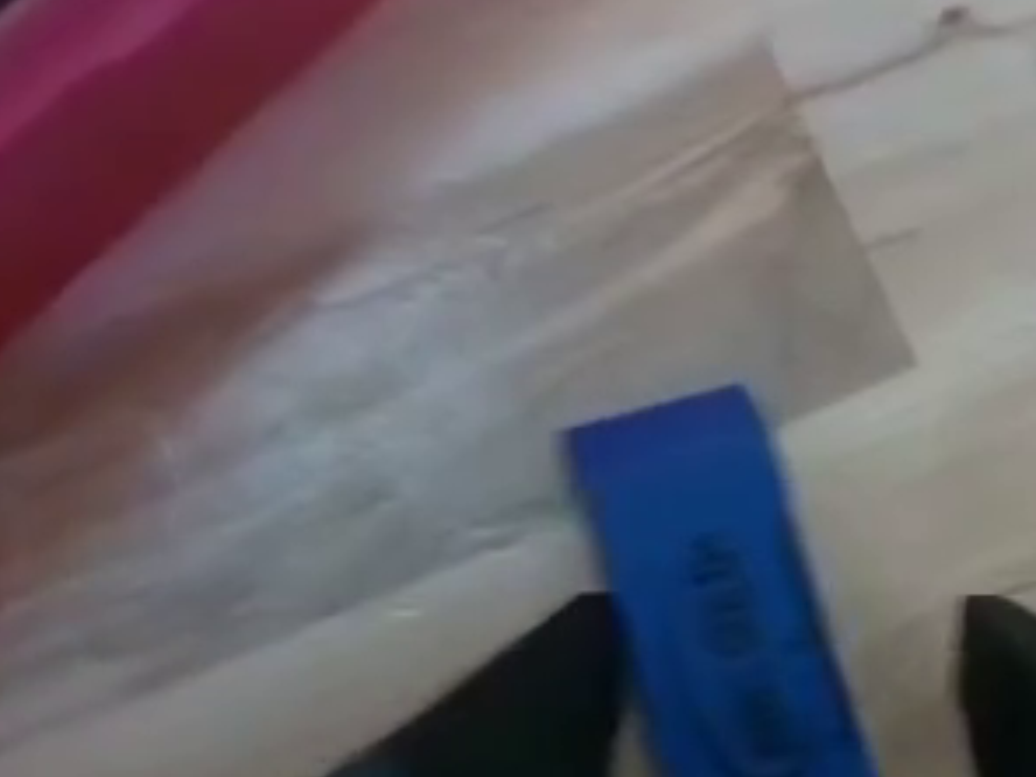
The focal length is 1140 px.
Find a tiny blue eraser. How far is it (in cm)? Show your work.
Position in the image: (729, 656)
Edge pixels: (634, 690), (824, 629)
Apparent size = sqrt((824 - 634)**2 + (690 - 629)**2) = 200 px
Real size ~ 1.6 cm
Depth = focal length * real size / apparent size = 1140 * 1.6 / 200 = 9.1 cm
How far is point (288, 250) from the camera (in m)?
0.098
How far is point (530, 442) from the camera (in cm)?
9.9
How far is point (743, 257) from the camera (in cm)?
10.5
